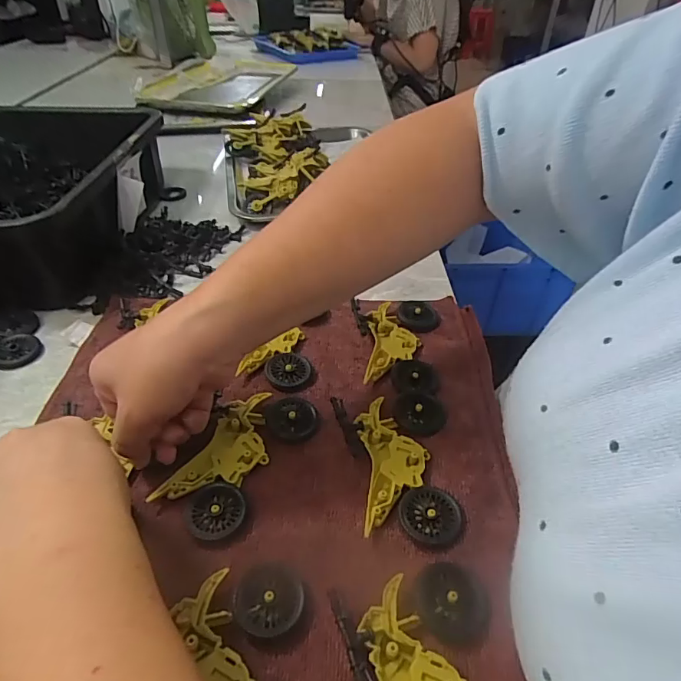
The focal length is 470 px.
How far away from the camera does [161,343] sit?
25.4 cm

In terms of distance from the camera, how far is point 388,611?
0.240 metres

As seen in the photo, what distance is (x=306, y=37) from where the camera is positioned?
146.6 cm

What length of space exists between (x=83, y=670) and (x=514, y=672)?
0.632 feet

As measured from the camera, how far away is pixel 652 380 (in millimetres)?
196

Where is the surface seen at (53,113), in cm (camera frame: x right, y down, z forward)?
(-41.3, -32.7, 67.3)

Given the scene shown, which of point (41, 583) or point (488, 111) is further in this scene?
point (488, 111)

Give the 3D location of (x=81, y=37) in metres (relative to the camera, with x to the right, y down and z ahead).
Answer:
(-1.030, -1.207, 1.864)

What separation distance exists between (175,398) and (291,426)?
9.7 centimetres

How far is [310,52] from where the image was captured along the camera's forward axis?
4.699ft

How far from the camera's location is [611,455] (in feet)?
0.658

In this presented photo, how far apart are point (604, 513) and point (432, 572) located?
4.07 inches

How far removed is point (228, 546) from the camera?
0.272 m

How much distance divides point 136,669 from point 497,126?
29.8 centimetres

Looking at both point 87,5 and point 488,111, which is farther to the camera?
point 87,5

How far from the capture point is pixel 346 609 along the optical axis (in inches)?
9.78

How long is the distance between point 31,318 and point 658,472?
49.7cm

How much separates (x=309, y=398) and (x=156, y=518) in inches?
5.32

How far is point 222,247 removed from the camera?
559 mm

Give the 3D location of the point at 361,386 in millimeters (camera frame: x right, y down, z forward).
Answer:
(17, 36, 374)

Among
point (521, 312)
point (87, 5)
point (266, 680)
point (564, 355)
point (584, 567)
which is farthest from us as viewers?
point (87, 5)

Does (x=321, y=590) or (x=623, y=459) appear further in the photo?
(x=321, y=590)

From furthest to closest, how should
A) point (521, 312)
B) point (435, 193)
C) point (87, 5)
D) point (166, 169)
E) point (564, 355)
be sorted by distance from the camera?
point (87, 5) > point (521, 312) > point (166, 169) > point (435, 193) > point (564, 355)
